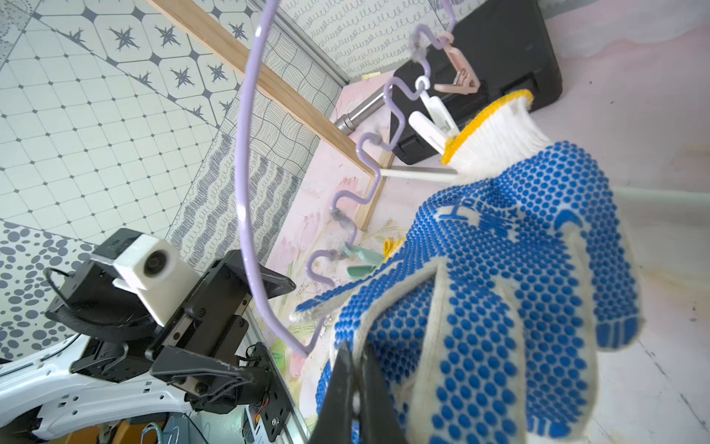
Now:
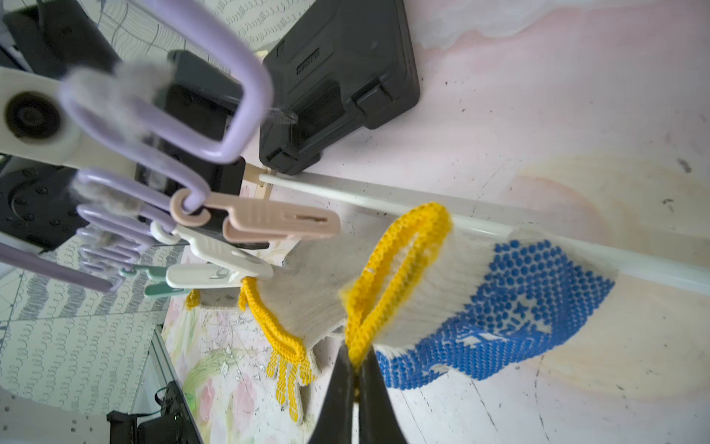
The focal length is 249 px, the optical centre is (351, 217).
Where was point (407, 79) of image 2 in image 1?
[557, 75]
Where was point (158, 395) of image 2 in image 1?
[247, 351]
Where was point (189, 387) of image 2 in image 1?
[278, 348]
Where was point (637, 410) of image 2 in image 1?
out of view
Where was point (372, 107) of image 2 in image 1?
hidden
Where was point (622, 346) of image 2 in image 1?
out of view
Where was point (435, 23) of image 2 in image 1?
[575, 37]
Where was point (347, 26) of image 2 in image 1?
[494, 38]
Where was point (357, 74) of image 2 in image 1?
[508, 71]
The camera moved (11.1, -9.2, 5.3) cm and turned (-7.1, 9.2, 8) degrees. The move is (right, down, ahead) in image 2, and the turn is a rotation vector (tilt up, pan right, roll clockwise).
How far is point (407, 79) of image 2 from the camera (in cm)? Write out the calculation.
Match in image 1: (557, 75)
Lens distortion: small, but non-square pixels can throw off triangulation
Depth by eye ≈ 24.3 cm
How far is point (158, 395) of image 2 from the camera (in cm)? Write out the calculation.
Match in image 1: (247, 351)
Lens distortion: small, but non-square pixels can throw off triangulation
Depth by eye ≈ 53.6 cm
